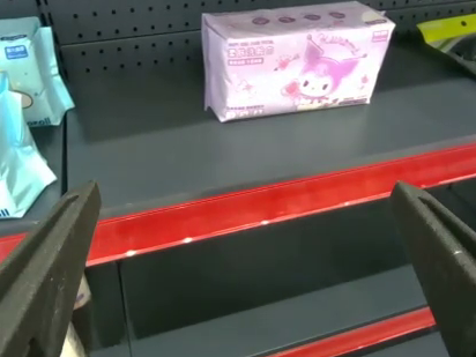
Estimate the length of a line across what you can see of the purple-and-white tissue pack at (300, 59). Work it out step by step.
Real size ≈ 21.3 cm
Endpoints: (204, 68), (385, 53)
Size in pixels = √((385 - 204)² + (68 - 53)²) = 182 px
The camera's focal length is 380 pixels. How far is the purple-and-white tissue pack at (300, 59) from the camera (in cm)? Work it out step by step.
Depth = focal length × real size / size in pixels = 380 × 21.3 / 182 = 44.5 cm
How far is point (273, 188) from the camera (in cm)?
37.4
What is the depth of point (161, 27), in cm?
53.7
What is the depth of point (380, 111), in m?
0.48
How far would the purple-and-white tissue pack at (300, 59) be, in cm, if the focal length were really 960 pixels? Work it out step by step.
Depth = focal length × real size / size in pixels = 960 × 21.3 / 182 = 112.4 cm
